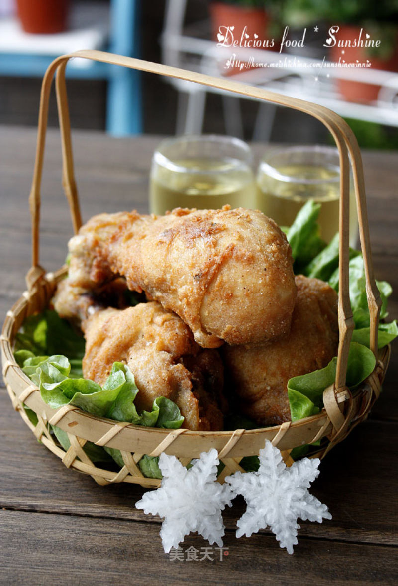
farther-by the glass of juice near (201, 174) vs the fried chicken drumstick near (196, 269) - 19.4 centimetres
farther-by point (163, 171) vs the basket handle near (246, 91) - 22.9 centimetres
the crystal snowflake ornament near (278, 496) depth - 45.8 centimetres
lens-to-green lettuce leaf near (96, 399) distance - 47.1 centimetres
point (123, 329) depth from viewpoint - 51.4 centimetres
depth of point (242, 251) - 48.5 centimetres
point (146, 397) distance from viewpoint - 48.3 centimetres
